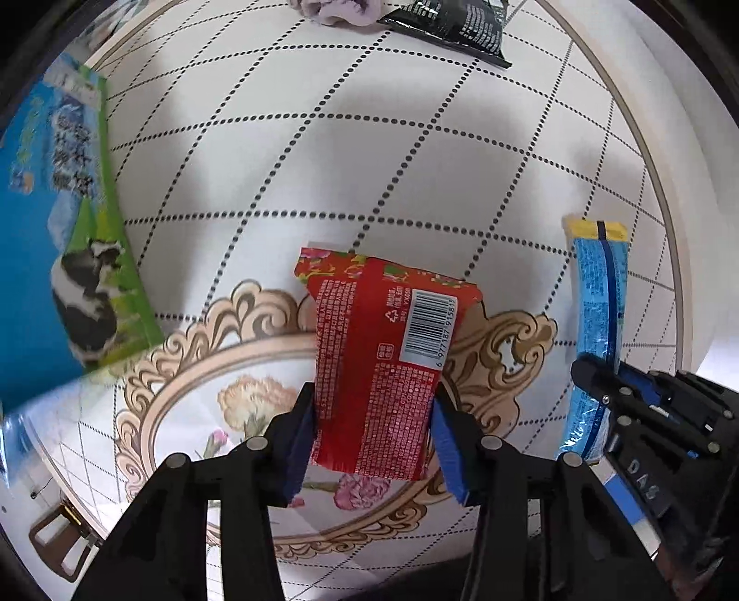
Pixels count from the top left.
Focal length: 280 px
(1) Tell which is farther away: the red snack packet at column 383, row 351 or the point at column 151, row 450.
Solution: the point at column 151, row 450
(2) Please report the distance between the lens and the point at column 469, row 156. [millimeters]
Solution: about 136mm
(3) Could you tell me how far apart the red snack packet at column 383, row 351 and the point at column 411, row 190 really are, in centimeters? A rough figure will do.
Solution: about 9cm
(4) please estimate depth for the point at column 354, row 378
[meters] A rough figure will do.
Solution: about 0.11m
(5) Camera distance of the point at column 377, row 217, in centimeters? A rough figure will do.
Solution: about 14cm
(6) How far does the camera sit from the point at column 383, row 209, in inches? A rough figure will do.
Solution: about 5in
